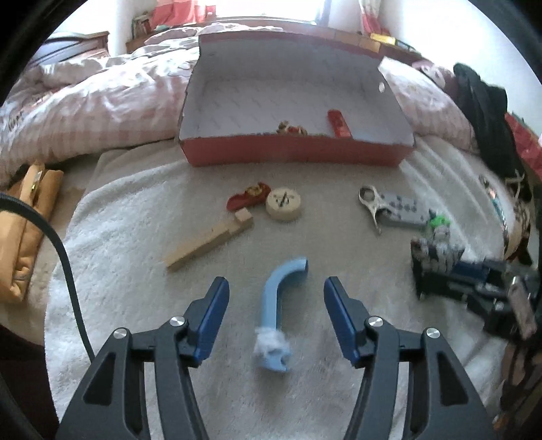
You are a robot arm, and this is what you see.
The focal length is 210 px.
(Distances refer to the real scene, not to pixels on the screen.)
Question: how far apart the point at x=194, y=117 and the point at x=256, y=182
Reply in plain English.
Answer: The distance separating the point at x=194, y=117 and the point at x=256, y=182 is roughly 12.2 cm.

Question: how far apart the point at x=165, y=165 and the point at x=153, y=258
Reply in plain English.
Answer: The distance separating the point at x=165, y=165 and the point at x=153, y=258 is roughly 12.9 cm.

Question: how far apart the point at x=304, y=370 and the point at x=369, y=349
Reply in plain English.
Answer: The distance separating the point at x=304, y=370 and the point at x=369, y=349 is roughly 6.3 cm.

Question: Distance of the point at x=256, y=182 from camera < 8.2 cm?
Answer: No.

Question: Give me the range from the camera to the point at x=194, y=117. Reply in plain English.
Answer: The point at x=194, y=117 lies at roughly 21.8 cm from the camera.

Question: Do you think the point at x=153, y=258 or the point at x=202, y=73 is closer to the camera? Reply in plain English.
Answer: Checking the point at x=153, y=258 against the point at x=202, y=73, the one with less depth is the point at x=153, y=258.

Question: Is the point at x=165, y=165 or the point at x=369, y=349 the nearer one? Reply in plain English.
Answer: Of the point at x=165, y=165 and the point at x=369, y=349, the shallower in depth is the point at x=369, y=349.

